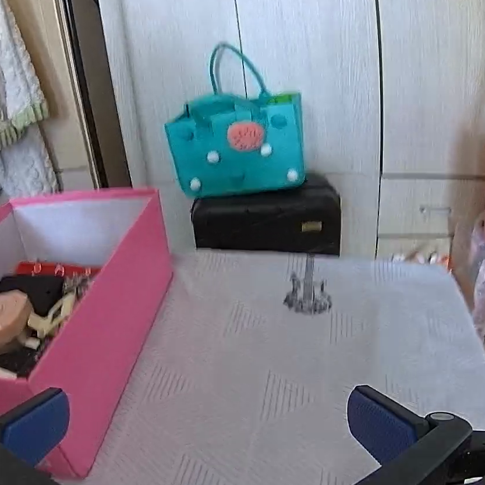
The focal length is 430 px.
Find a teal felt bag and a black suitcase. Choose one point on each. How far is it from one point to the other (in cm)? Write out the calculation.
Teal felt bag: pixel (230, 143), depth: about 96.0 cm
Black suitcase: pixel (301, 219), depth: about 100.4 cm
Gap across the image: about 24.2 cm
Depth gap = 100.4 - 96.0 = 4.4 cm
Straight-line distance = sqrt(gap across the image^2 + depth gap^2) = sqrt(24.2^2 + 4.4^2) = 24.6 cm
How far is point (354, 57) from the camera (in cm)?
95.9
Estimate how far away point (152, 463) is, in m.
0.31
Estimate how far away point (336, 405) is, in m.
0.33
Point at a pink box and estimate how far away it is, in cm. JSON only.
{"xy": [133, 261], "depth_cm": 39.2}
